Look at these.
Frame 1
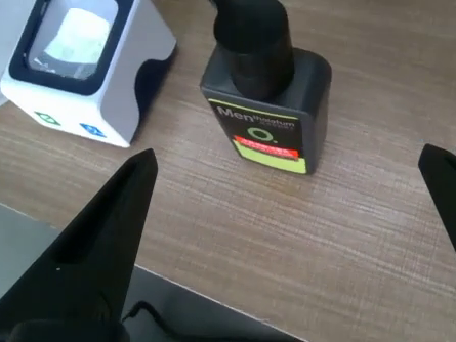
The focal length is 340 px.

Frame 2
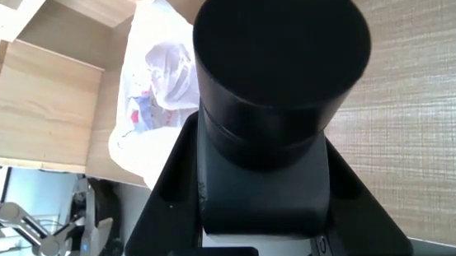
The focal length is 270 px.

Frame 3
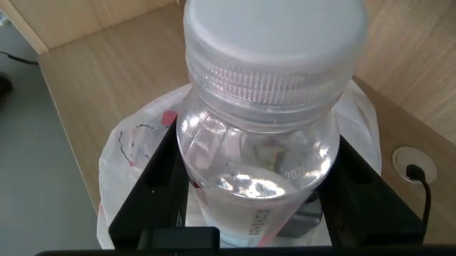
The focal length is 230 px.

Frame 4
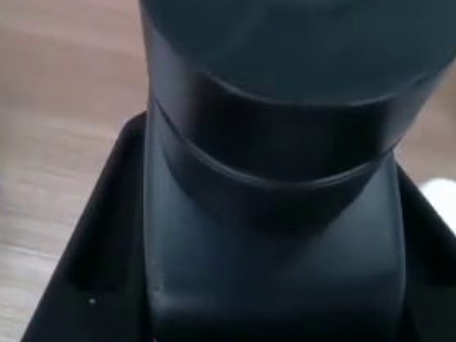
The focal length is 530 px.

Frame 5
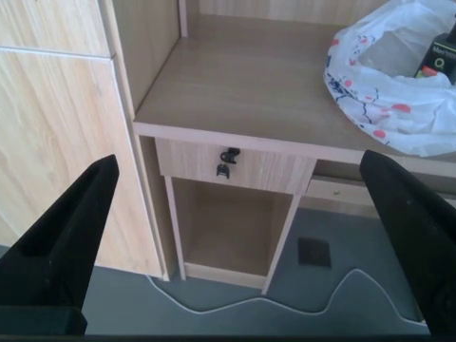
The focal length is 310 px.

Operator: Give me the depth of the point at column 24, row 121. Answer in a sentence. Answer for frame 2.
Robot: The camera depth at the point at column 24, row 121 is 70.3 cm.
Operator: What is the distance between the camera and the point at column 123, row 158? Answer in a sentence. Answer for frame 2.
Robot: The estimated depth of the point at column 123, row 158 from the camera is 48.6 cm.
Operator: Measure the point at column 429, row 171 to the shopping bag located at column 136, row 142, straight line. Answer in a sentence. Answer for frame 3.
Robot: As the crow flies, the point at column 429, row 171 to the shopping bag located at column 136, row 142 is 41.6 cm.
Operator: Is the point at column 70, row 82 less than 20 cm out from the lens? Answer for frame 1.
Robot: No
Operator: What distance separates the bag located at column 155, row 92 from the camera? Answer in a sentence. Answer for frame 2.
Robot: Relative to the camera, the bag located at column 155, row 92 sits at a depth of 55.3 cm.
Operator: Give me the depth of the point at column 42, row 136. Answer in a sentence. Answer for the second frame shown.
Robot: The camera is separated from the point at column 42, row 136 by 73.3 cm.
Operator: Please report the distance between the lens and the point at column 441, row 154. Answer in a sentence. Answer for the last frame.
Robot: The camera sees the point at column 441, row 154 at a depth of 52.2 cm.
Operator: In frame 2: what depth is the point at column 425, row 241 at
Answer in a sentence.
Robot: Seen from the camera, the point at column 425, row 241 lies at a depth of 26.1 cm.
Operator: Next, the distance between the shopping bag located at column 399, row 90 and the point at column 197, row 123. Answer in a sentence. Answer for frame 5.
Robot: In the real scene, the shopping bag located at column 399, row 90 and the point at column 197, row 123 are separated by 31.9 cm, point to point.
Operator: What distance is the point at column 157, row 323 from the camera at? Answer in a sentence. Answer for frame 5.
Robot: From where the picture was taken, the point at column 157, row 323 is about 95.0 cm away.
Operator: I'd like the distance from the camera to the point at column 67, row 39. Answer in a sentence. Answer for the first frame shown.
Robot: Seen from the camera, the point at column 67, row 39 lies at a depth of 27.5 cm.
